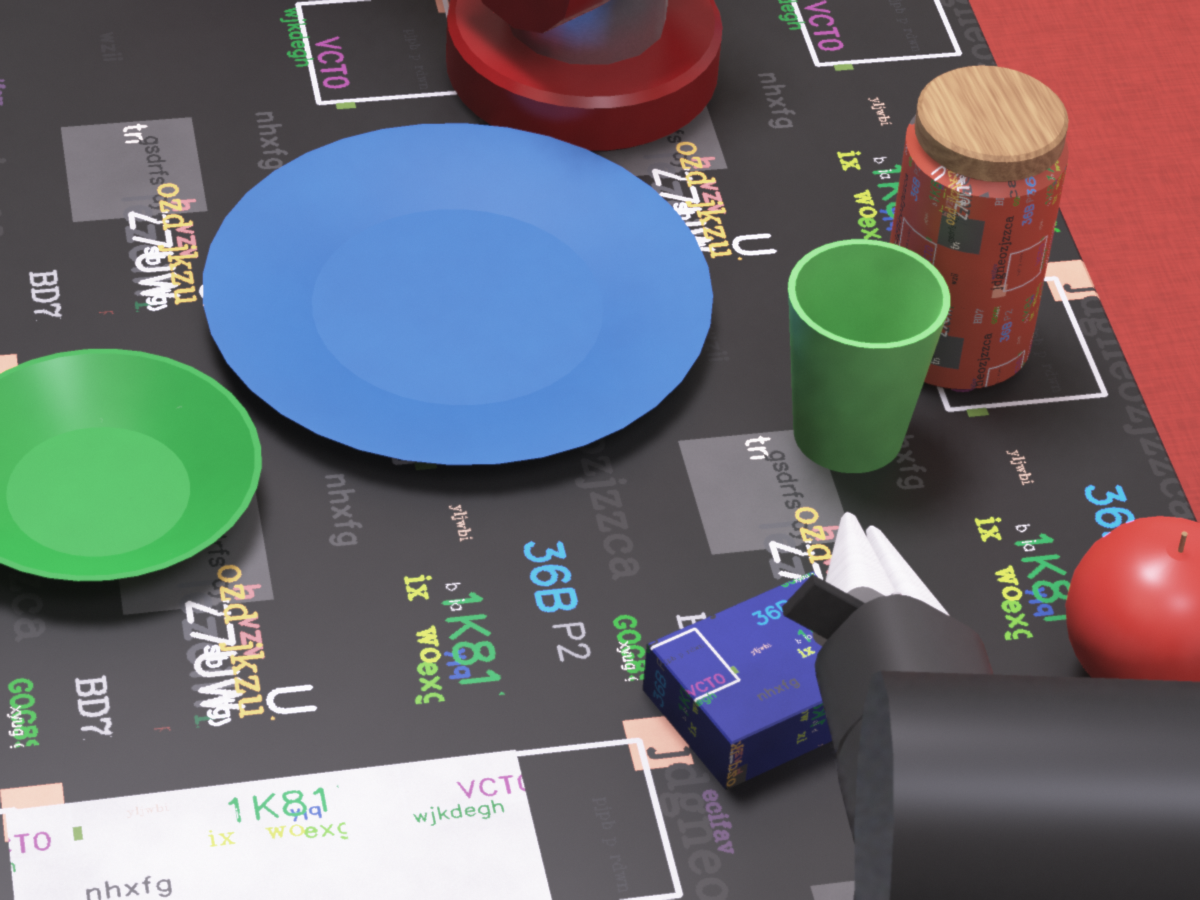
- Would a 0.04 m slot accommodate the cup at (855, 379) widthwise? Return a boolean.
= false
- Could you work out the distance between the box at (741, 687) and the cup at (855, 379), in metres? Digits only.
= 0.16
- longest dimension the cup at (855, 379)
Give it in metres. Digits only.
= 0.10
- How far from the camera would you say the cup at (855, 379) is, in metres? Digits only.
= 1.49
